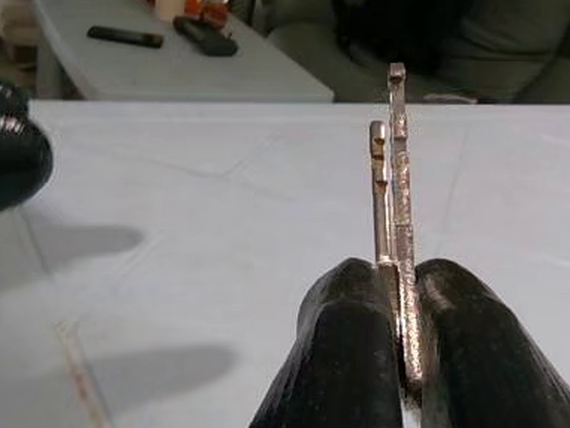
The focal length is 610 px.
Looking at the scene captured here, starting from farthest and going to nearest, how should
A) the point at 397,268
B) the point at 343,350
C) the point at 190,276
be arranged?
1. the point at 190,276
2. the point at 397,268
3. the point at 343,350

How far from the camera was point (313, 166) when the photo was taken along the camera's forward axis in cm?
33.7

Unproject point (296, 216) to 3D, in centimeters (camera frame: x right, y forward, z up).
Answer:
(0.6, 28.7, -0.1)

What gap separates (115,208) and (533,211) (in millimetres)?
234

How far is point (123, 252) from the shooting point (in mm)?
238

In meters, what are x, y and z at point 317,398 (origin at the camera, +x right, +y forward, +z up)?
(0.003, 0.062, -0.019)

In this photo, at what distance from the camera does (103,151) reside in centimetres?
30.5

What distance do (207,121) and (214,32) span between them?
1.11 meters

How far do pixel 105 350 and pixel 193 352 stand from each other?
2.7 centimetres

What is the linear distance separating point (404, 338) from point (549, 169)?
37.5 cm

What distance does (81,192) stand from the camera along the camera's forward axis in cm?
27.0

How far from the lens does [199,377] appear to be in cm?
18.9

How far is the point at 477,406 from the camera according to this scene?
0.202 ft

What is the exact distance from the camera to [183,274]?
233 mm

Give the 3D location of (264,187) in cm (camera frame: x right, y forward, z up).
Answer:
(-1.0, 30.4, 1.2)

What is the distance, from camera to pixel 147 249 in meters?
0.24

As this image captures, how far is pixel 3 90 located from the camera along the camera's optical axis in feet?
0.55

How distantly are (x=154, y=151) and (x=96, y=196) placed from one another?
0.180 ft

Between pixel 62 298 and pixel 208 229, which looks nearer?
pixel 62 298

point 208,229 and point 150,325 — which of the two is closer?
point 150,325

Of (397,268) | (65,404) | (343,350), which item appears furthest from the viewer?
(65,404)

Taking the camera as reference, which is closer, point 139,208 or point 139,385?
point 139,385
